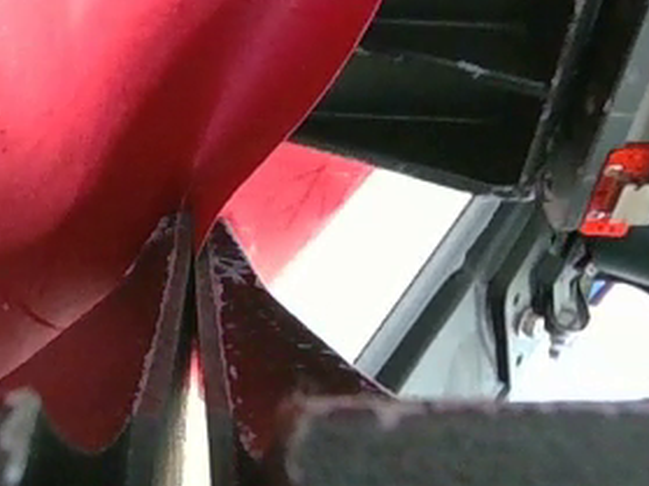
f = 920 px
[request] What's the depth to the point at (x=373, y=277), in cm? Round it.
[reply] 30cm
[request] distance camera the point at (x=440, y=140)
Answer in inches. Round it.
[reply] 7in
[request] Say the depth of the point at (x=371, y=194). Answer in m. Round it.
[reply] 0.28m
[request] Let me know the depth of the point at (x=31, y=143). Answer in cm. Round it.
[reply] 12cm
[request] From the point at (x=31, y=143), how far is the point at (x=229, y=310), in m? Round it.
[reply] 0.04m
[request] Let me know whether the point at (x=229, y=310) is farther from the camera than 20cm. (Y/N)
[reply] N
